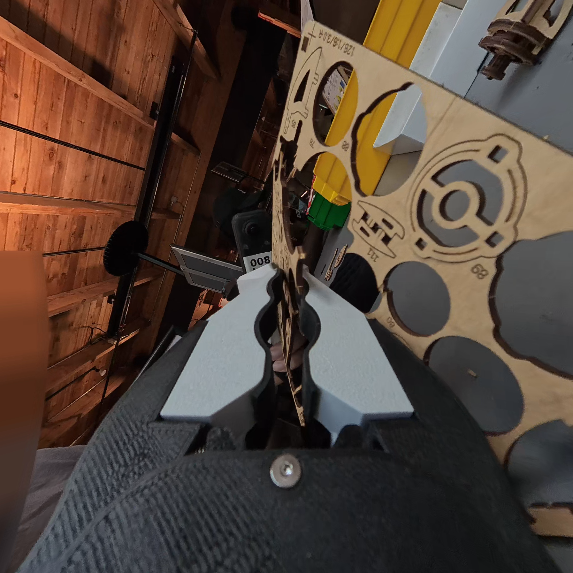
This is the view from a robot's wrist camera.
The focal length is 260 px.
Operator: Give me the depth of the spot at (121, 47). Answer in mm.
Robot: It's roughly 2938 mm from the lens.
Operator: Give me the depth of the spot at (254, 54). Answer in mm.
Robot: It's roughly 4475 mm from the lens.
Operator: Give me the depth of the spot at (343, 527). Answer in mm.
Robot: It's roughly 42 mm from the lens.
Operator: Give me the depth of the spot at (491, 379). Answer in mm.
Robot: It's roughly 87 mm from the lens.
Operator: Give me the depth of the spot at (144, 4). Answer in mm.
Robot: It's roughly 3005 mm from the lens.
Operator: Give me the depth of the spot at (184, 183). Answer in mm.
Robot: It's roughly 5068 mm from the lens.
